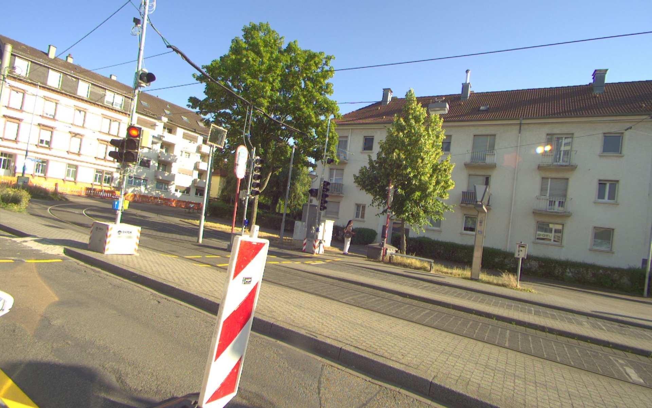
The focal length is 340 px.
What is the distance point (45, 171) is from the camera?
39.2m

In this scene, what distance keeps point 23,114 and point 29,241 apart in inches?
1623

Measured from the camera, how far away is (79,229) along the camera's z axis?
11.9m

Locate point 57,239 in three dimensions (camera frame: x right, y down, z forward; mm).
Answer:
(-6600, 614, 8196)

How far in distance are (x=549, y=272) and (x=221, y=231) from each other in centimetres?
1844

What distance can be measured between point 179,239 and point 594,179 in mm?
24329

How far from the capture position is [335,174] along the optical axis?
30.8 metres

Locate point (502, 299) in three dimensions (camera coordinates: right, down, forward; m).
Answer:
(5.47, 2.57, 10.46)

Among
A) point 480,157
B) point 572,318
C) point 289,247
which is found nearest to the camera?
point 572,318

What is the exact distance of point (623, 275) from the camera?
17.0 m

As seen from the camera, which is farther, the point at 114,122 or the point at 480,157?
the point at 114,122

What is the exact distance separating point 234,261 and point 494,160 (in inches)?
828

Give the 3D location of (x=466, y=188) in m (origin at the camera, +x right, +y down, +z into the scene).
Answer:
(10.35, -1.75, 24.94)

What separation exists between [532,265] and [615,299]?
15.4 feet

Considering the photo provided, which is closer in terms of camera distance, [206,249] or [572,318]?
[572,318]

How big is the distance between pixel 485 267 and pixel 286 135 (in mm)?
14232

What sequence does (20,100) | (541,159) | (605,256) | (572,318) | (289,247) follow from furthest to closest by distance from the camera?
(20,100) > (541,159) > (605,256) > (289,247) > (572,318)

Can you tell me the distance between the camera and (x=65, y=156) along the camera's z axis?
40580 mm

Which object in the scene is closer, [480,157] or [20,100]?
[480,157]

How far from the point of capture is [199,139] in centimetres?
5541

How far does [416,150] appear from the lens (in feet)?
47.6

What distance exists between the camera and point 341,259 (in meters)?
14.6

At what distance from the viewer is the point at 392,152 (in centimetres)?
1512
